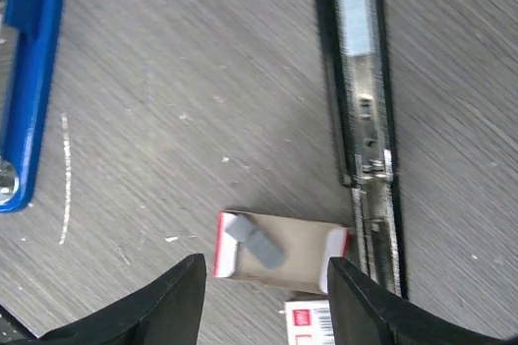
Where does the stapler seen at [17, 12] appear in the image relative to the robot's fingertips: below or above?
Above
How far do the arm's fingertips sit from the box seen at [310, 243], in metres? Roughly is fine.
Approx. 0.07 metres
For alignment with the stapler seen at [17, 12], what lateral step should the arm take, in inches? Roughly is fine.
5 inches to the left
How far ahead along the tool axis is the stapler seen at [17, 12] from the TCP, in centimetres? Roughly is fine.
Approx. 13 centimetres
